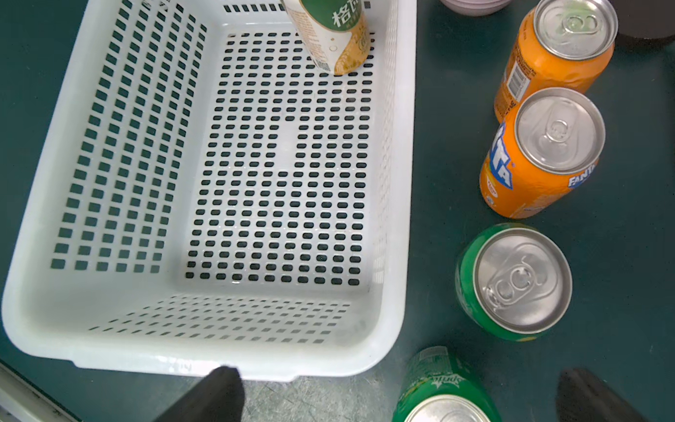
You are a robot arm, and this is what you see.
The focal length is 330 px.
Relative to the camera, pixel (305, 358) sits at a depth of twenty-one centimetres.
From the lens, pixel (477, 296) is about nineteen centimetres away.
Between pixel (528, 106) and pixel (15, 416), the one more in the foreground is pixel (528, 106).
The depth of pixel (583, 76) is twenty-one centimetres.
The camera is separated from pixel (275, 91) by thirty-seven centimetres.
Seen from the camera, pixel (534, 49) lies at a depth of twenty-one centimetres.
